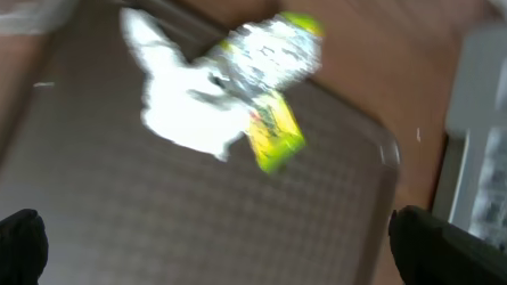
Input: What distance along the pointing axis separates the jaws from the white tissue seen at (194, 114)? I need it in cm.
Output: 20.9
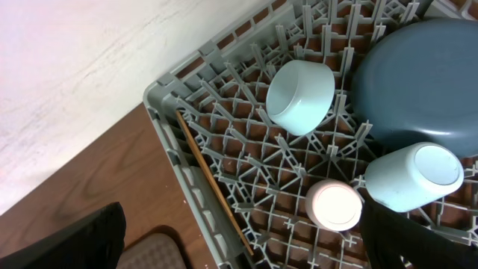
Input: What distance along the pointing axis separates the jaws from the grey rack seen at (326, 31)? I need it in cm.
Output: 34.3
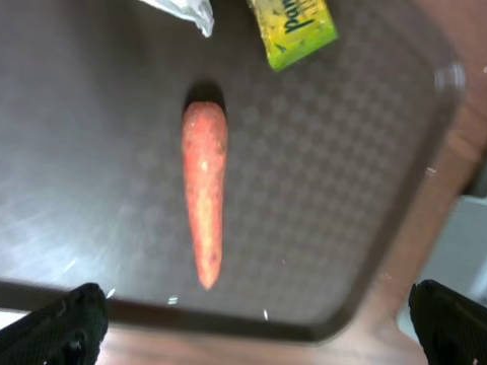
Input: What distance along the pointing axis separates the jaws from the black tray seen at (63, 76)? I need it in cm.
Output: 11.7
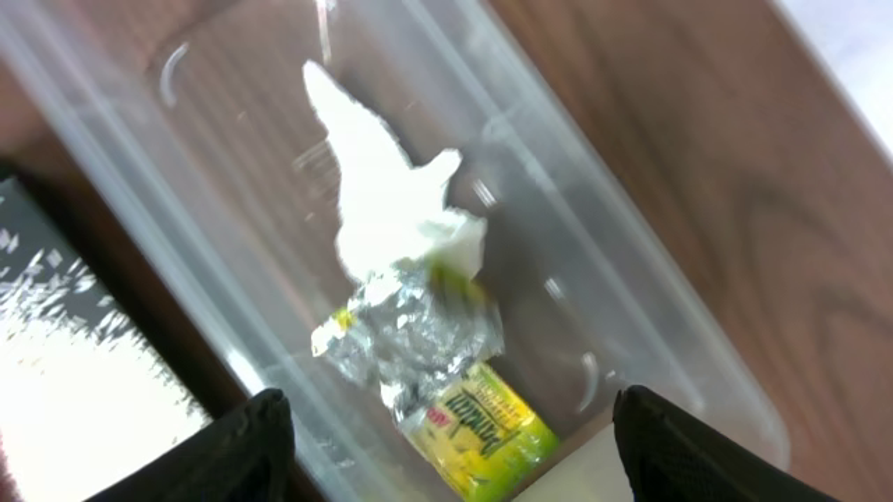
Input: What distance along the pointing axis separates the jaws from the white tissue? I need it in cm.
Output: 13.6
